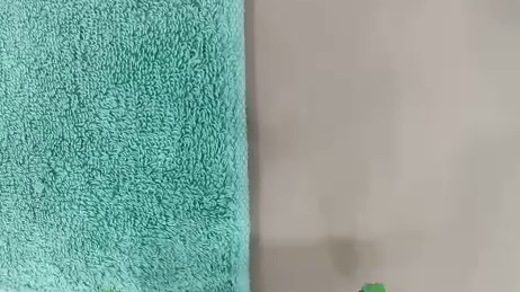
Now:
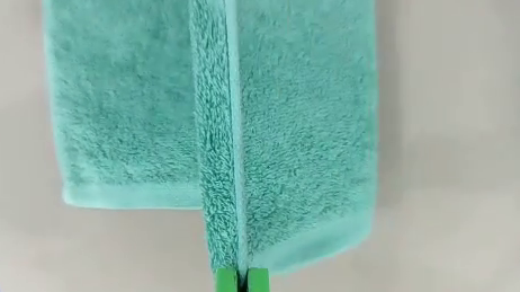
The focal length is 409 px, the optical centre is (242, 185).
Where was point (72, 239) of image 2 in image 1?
out of view
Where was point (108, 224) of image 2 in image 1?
out of view
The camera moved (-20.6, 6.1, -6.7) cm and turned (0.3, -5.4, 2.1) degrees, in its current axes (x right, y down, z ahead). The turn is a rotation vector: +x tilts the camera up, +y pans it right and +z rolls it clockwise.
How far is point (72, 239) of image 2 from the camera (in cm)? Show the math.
Match in image 1: out of view, so can't triangulate
Estimated depth ≈ 28.7 cm
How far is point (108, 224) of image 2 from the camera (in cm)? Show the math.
Match in image 1: out of view, so can't triangulate
Estimated depth ≈ 27.9 cm
